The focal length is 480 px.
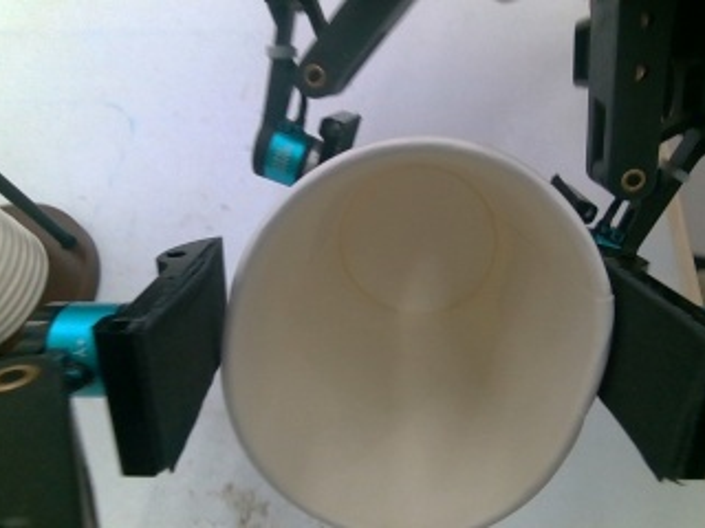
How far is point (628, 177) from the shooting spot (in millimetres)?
113

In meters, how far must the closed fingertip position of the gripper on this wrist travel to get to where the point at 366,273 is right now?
0.026

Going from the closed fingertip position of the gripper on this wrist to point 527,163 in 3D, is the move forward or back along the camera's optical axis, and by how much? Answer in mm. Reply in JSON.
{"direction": "forward", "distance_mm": 141}

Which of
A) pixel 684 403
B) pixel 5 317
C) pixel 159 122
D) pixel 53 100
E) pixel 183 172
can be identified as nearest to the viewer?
pixel 684 403

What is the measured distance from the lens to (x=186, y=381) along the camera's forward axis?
7.8 cm

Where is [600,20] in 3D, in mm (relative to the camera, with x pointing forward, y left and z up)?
(105, -55, 54)

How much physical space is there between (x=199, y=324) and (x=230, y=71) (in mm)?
274

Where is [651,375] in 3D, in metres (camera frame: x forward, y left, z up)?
(0.074, -0.046, -0.017)

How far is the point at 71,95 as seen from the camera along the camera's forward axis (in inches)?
12.60

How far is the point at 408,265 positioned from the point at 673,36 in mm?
81

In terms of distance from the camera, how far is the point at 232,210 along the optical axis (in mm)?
259

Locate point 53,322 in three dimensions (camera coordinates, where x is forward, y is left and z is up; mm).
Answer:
(78, 49, -10)

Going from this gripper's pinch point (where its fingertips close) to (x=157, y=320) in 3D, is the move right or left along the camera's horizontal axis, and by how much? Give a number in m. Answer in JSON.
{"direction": "left", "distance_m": 0.038}

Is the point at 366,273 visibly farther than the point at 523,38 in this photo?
No

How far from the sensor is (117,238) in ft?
0.847

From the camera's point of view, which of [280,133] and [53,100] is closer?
[280,133]

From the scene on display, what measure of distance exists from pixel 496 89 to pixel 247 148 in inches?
5.94

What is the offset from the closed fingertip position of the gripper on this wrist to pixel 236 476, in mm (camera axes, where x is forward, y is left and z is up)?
(80, 56, -79)

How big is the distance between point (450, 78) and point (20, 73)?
30.1 centimetres

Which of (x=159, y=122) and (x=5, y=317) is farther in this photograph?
(x=159, y=122)

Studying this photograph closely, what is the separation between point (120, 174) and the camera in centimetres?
28.1

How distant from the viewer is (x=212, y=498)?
19.1 cm

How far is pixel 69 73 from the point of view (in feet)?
1.088

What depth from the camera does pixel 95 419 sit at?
0.694ft

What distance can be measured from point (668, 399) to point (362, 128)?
0.232m

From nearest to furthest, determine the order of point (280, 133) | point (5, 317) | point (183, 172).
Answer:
1. point (280, 133)
2. point (5, 317)
3. point (183, 172)

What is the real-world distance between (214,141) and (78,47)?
0.157 meters
